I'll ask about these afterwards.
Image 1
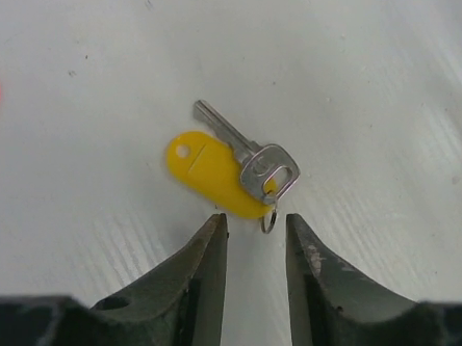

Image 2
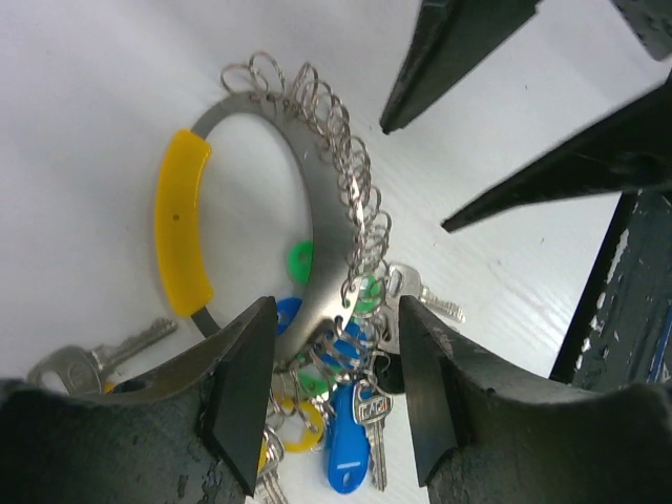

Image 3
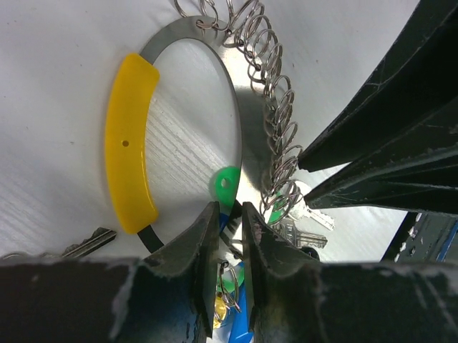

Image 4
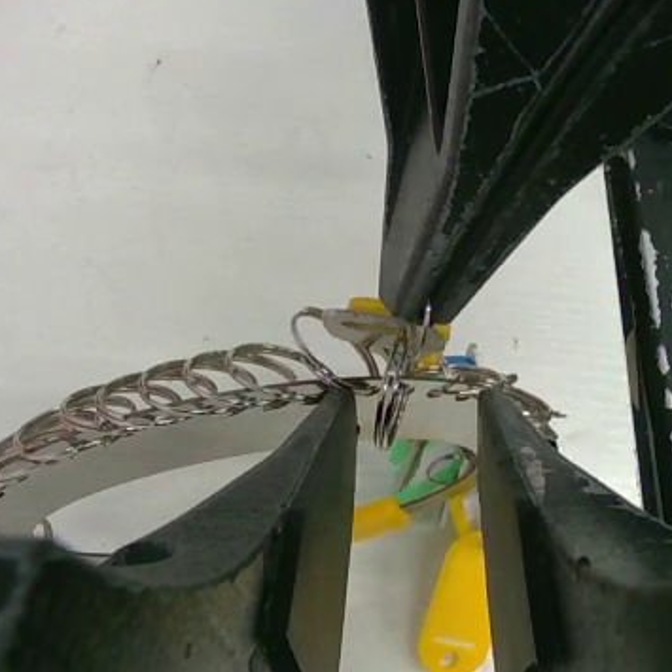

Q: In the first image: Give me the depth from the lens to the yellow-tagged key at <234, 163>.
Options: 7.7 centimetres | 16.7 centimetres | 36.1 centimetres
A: 16.7 centimetres
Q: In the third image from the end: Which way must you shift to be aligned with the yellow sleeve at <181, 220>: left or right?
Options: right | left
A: left
